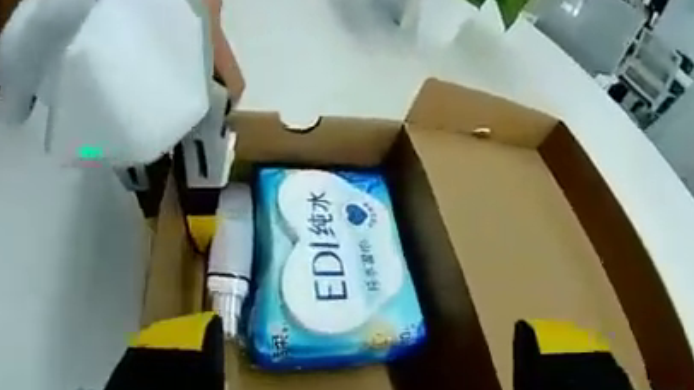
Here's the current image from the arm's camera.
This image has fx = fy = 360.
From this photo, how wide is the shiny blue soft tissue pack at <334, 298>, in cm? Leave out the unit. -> 9.0
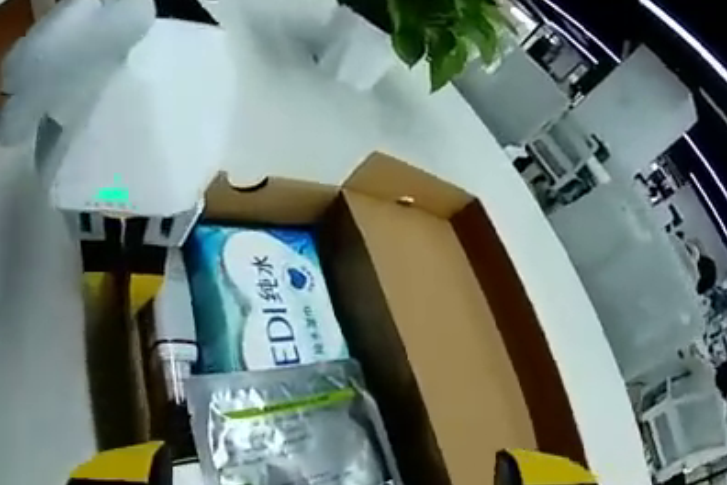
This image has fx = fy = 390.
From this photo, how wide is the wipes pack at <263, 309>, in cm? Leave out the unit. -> 8.9
